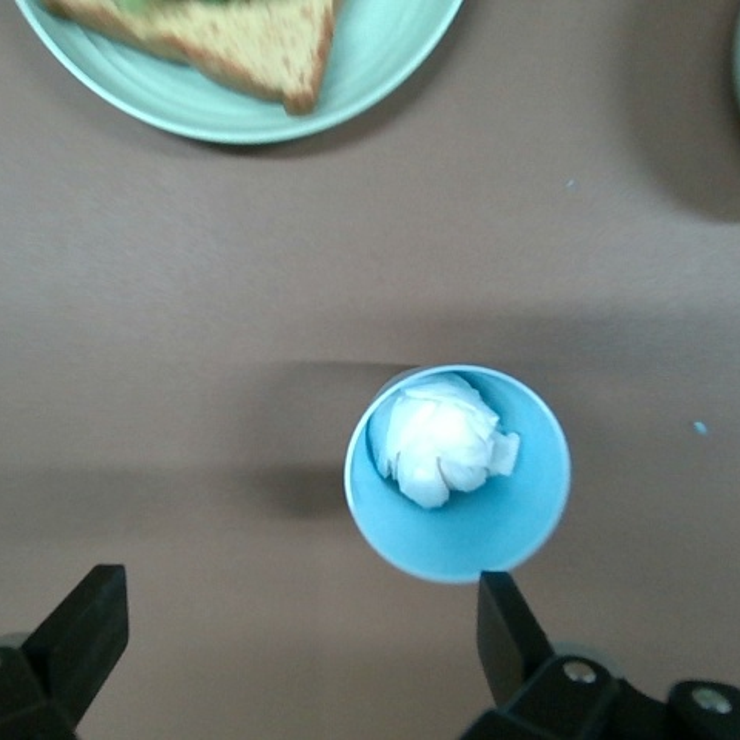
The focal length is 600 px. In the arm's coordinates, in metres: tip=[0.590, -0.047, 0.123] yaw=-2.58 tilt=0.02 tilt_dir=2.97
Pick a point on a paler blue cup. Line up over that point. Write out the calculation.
Paler blue cup: at (460, 535)
Where the gripper would land: (316, 478)
Error right in the image ≈ 0.058 m
Error up in the image ≈ -0.009 m
Image right, in the arm's axes = (cos(yaw), sin(yaw)) = (cos(-2.58), sin(-2.58)) = (-0.846, -0.533)
Image up, in the arm's axes = (-sin(yaw), cos(yaw)) = (0.533, -0.846)
Move = error right × image right + error up × image up = 0.058 × (-0.846, -0.533) + (-0.009) × (0.533, -0.846) = (-0.054, -0.023) m
New position = tip + move = (0.590, -0.047) + (-0.054, -0.023) = (0.536, -0.070) m
Length of the move = √((-0.054)² + (-0.023)²) = 0.059 m
Already lined up (within 0.02 m)? 0.059 ≥ 0.02, so no
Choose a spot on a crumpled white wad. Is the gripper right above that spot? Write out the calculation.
Crumpled white wad: at (441, 446)
Where the gripper would land: (316, 478)
Error right in the image ≈ 0.053 m
Error up in the image ≈ 0.024 m
Image right, in the arm's axes = (cos(yaw), sin(yaw)) = (cos(-2.58), sin(-2.58)) = (-0.846, -0.533)
Image up, in the arm's axes = (-sin(yaw), cos(yaw)) = (0.533, -0.846)
Move = error right × image right + error up × image up = 0.053 × (-0.846, -0.533) + 0.024 × (0.533, -0.846) = (-0.032, -0.049) m
New position = tip + move = (0.590, -0.047) + (-0.032, -0.049) = (0.558, -0.096) m
Length of the move = √((-0.032)² + (-0.049)²) = 0.059 m
Lined up (within 0.02 m)? 0.059 ≥ 0.02, so no
